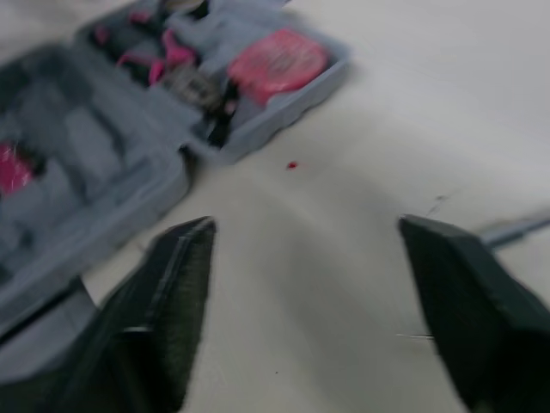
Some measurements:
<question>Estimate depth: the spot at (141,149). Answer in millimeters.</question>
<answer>184 mm</answer>
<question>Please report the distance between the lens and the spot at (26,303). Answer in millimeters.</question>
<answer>147 mm</answer>
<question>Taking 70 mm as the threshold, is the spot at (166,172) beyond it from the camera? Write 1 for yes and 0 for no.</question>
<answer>1</answer>
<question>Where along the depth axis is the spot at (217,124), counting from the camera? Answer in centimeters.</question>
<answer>19.4 cm</answer>
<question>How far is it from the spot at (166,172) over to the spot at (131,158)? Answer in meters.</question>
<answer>0.029 m</answer>
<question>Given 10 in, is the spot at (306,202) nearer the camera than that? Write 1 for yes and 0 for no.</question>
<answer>1</answer>
